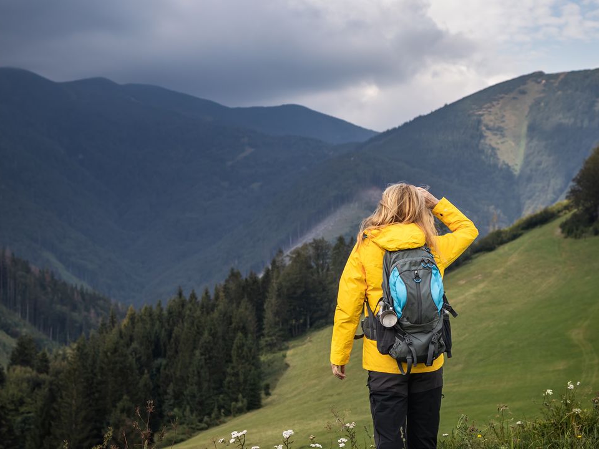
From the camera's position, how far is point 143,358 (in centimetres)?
7275

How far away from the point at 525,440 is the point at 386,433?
8.87ft

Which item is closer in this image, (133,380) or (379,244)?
(379,244)

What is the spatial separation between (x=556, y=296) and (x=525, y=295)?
4.41m

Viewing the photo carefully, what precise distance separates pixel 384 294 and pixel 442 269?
2.92ft

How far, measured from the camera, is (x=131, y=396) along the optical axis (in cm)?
5400

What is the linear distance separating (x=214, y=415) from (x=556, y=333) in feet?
99.6

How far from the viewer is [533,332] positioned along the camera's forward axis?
42526 mm

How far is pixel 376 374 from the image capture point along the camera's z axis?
571cm

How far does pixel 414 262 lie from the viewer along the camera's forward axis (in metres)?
5.65

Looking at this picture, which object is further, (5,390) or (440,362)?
(5,390)

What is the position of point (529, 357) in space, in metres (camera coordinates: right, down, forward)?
(14.18, 8.24, 37.18)

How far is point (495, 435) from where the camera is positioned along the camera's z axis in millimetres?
7725

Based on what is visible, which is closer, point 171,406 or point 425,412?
point 425,412

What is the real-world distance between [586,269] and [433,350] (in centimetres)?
5596

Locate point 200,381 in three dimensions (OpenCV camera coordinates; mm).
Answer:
(-9968, 15869, 58385)

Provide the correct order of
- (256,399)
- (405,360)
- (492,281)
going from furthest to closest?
1. (492,281)
2. (256,399)
3. (405,360)

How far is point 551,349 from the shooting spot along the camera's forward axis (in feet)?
122

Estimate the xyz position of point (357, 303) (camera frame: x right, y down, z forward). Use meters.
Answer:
(0.58, 0.79, 5.88)

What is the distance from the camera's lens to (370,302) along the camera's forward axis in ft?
19.4

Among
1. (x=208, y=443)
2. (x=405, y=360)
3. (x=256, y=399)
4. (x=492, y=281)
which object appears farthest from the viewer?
(x=492, y=281)

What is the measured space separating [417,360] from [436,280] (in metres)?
0.78

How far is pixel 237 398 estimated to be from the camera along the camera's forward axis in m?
54.9
